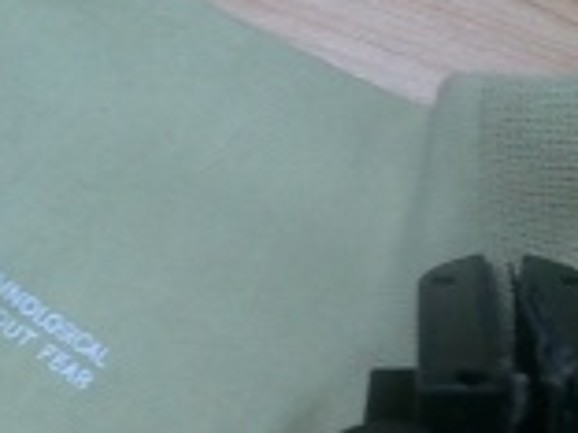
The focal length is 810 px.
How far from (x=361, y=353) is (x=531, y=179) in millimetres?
32

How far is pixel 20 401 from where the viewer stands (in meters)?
0.124

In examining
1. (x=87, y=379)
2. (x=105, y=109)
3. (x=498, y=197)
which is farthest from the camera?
(x=105, y=109)

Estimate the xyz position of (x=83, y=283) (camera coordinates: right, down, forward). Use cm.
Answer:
(-3.1, 1.1, 13.0)

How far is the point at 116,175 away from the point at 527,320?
7.8cm

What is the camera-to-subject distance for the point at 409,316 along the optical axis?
9.9 cm

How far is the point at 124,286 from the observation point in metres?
0.129

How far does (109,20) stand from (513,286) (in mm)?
95

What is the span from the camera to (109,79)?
0.490ft

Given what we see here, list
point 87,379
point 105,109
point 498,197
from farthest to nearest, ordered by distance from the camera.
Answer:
point 105,109 > point 87,379 > point 498,197

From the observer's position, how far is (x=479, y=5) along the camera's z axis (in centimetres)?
14.0

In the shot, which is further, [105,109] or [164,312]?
[105,109]

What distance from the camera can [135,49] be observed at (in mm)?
152

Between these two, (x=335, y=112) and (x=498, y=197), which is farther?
(x=335, y=112)

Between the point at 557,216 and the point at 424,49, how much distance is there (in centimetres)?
5.2

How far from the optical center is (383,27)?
5.61 inches

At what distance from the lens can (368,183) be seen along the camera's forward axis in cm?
12.8

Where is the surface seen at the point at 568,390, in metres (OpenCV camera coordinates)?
(0.026, 0.016, 0.070)

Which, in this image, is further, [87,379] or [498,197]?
[87,379]

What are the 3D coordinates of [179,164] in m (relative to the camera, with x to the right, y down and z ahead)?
(-0.017, -0.008, 0.138)

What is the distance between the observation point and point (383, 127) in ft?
0.436

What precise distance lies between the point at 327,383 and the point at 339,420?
0.48 inches

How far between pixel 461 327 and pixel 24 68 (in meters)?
0.103
